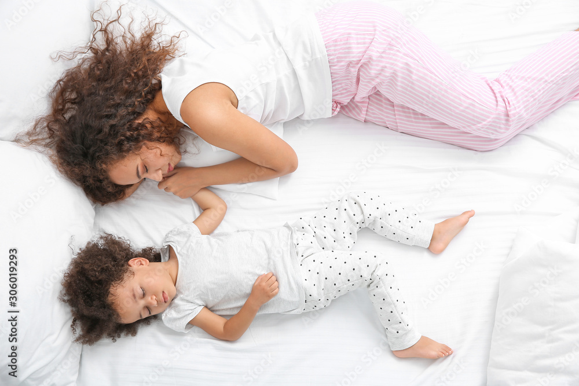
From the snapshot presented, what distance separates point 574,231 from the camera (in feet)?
3.90

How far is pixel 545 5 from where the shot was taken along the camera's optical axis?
4.64 feet

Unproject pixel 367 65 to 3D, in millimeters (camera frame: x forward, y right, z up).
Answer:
(1235, 252, 412)

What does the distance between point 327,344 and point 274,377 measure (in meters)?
0.19

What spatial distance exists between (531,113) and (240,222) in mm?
1042

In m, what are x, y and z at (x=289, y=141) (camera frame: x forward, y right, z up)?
(1.44, 0.00, 0.19)

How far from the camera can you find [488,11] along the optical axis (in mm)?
1439

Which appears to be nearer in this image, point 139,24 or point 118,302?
point 118,302

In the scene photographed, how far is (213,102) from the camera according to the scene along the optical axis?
112 cm

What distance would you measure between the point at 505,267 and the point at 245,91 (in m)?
0.97

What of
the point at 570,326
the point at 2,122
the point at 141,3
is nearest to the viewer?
the point at 570,326

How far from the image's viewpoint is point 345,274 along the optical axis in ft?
3.89

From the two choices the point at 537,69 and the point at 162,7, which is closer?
the point at 537,69

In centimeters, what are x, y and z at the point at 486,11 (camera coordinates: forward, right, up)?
(144, 74, 69)

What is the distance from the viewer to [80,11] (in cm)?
128

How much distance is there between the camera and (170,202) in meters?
1.40

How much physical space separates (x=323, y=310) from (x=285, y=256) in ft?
0.74

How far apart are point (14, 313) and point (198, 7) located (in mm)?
1189

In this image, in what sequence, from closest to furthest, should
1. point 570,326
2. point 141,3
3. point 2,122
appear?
point 570,326 → point 2,122 → point 141,3

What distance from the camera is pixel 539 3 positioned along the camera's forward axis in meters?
1.42

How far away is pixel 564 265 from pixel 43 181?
153 cm

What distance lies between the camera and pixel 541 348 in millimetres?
1037
